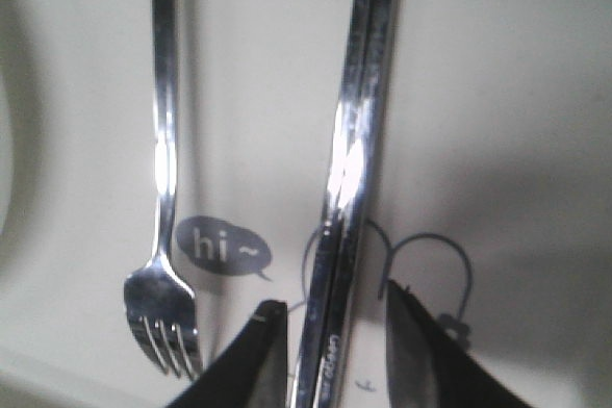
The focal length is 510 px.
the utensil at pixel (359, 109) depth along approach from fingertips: 3cm
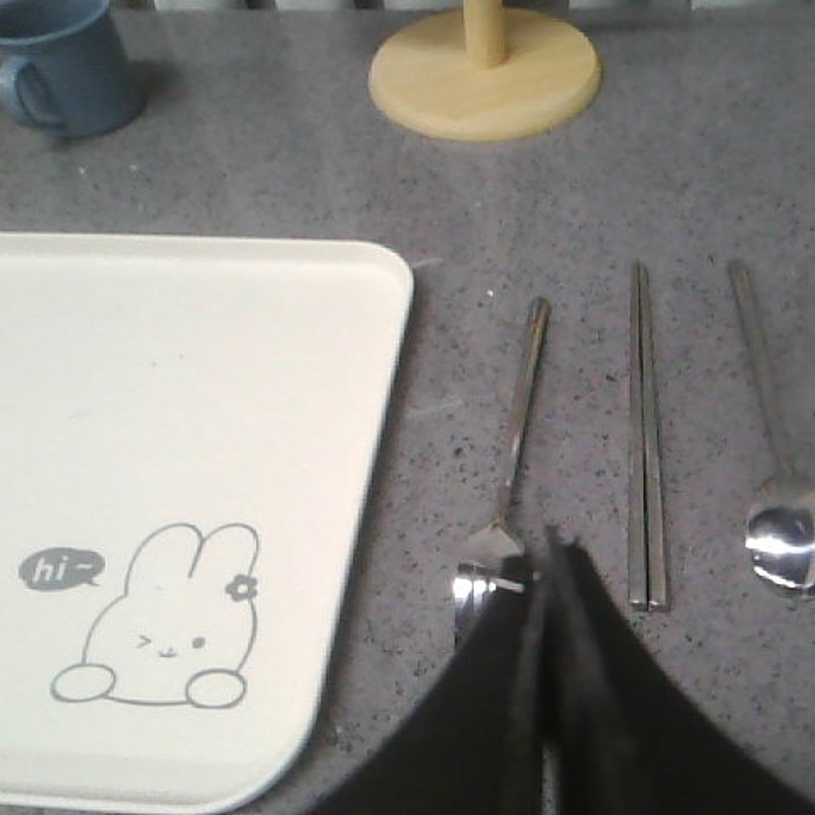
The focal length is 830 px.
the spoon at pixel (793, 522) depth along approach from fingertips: 19cm
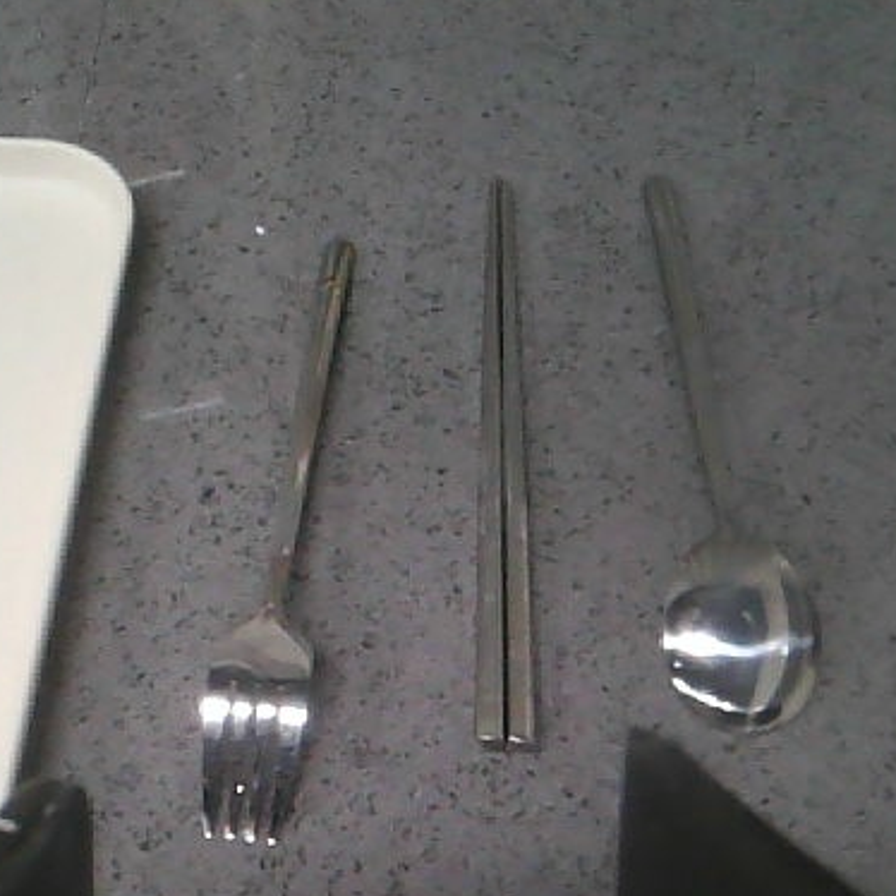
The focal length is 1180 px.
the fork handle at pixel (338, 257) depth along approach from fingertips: 27cm
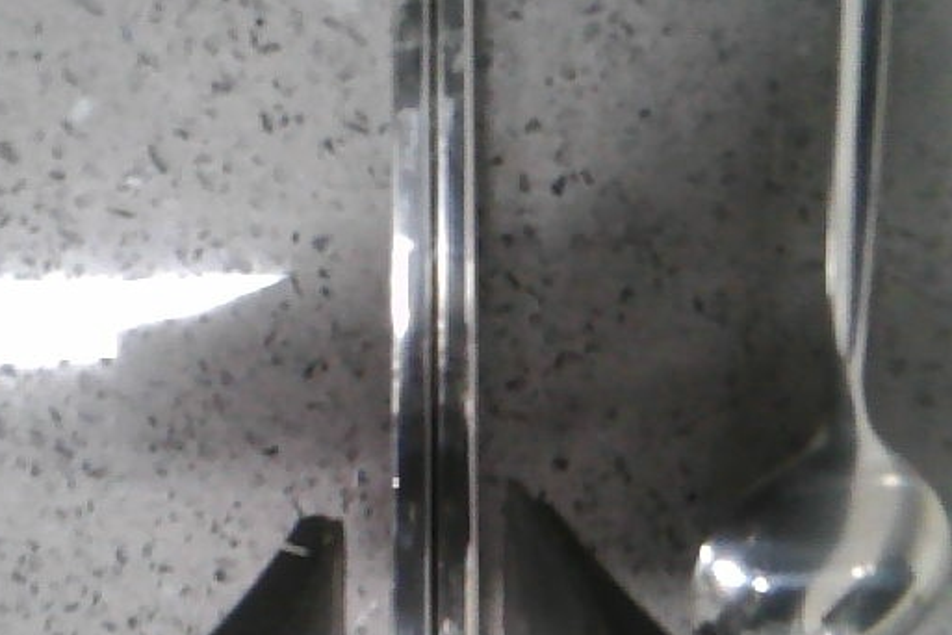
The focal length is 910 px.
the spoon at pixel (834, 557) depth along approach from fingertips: 2cm
